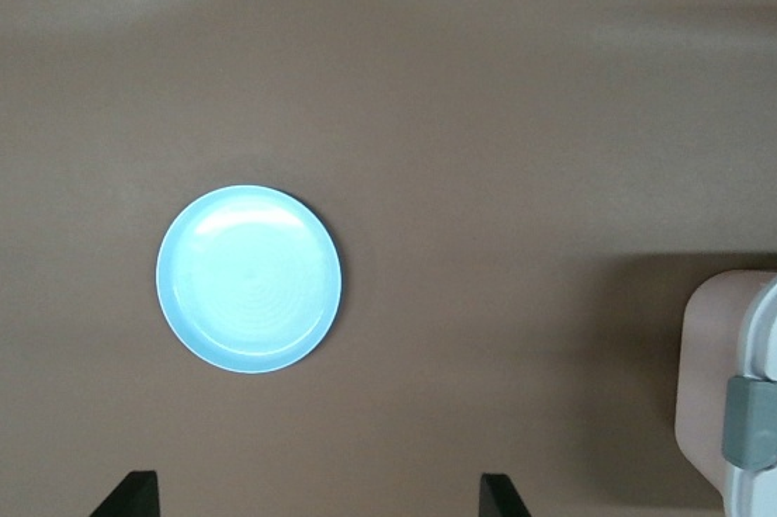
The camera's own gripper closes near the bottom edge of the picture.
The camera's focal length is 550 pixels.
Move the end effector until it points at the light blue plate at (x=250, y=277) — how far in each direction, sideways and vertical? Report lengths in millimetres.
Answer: 92 mm left and 49 mm up, then it's aligned.
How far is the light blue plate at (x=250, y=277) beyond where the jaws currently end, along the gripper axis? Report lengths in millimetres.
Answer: 385 mm from the fingertips.
